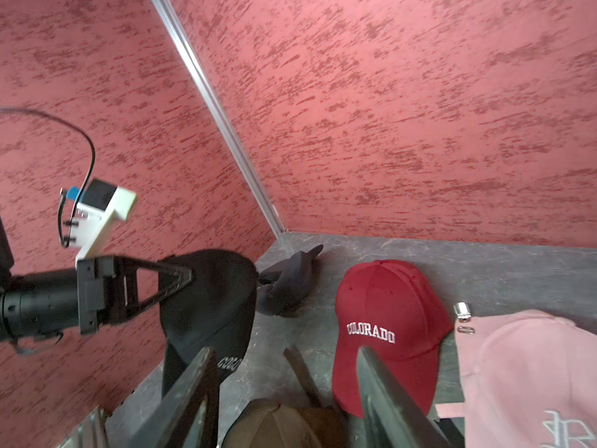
Prompt: How far back from the lens is the silver buckle at (462, 310) in inches? Leave out the unit.
Response: 17.2

Prompt: How far back from the lens is the spot at pixel (225, 422) in inches? Leave out the unit.
Response: 18.3

Prompt: How far back from the lens is the spot at pixel (369, 259) in inches? Leave out the unit.
Response: 25.7

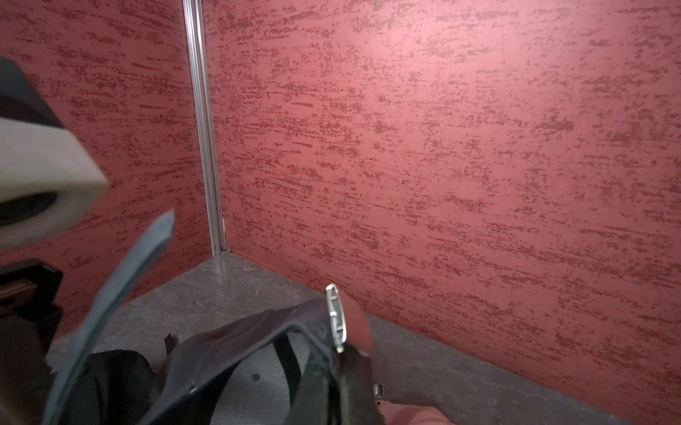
Prompt: How far back from the lens is the small silver metal buckle at (336, 318) in inches? Leave out the unit.
Response: 3.3

Prompt: How far back from the lens is the spot at pixel (459, 228) in inches? Leave out the unit.
Response: 18.6

Prompt: How far back from the lens is the spot at pixel (237, 212) in inches? Leave out the unit.
Response: 31.7

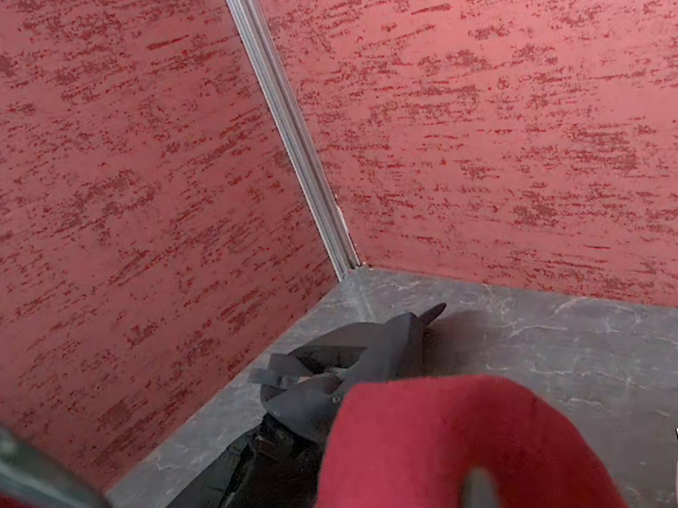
Prompt: How far back from the lens is the spot at pixel (100, 289) in inches? Leave out the unit.
Response: 33.4

Prompt: How far back from the lens is the spot at pixel (346, 208) in inches? Leave out the unit.
Response: 40.3

Prompt: How far back from the lens is the spot at pixel (206, 287) in inches? Leave out the unit.
Response: 37.0

